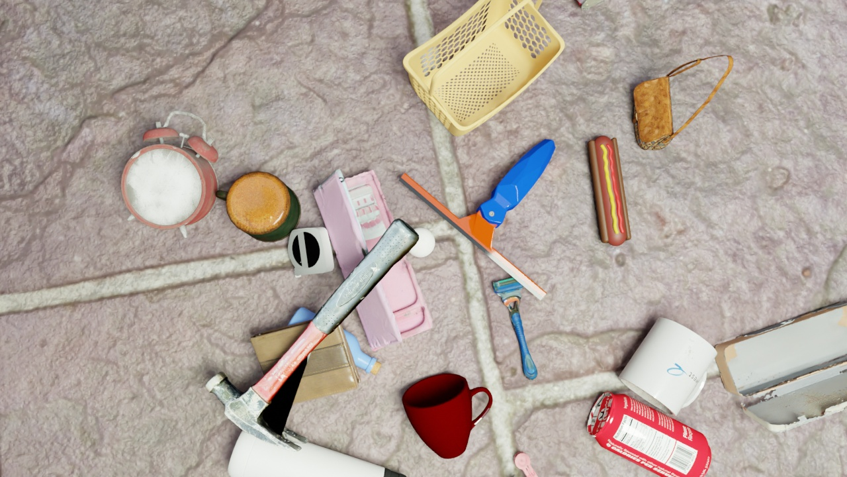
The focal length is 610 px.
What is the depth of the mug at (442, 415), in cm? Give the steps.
Edge pixels: (484, 387), (441, 457)
Physical size ≈ 10.6 cm
Apparent size = √((484 - 441)² + (457 - 387)²) = 82 px
Distance = focal length · physical size / apparent size = 610 · 10.6 / 82 = 78.9 cm
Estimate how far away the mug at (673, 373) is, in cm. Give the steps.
Edge pixels: (696, 333), (648, 403)
Physical size ≈ 11.2 cm
Apparent size = √((696 - 648)² + (403 - 333)²) = 85 px
Distance = focal length · physical size / apparent size = 610 · 11.2 / 85 = 80.4 cm
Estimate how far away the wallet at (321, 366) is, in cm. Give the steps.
Edge pixels: (262, 372), (350, 350)
Physical size ≈ 11.4 cm
Apparent size = √((350 - 262)² + (372 - 350)²) = 91 px
Distance = focal length · physical size / apparent size = 610 · 11.4 / 91 = 76.4 cm
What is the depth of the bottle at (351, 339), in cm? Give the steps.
Edge pixels: (294, 313), (381, 366)
Physical size ≈ 13.4 cm
Apparent size = √((381 - 294)² + (366 - 313)²) = 102 px
Distance = focal length · physical size / apparent size = 610 · 13.4 / 102 = 80.1 cm
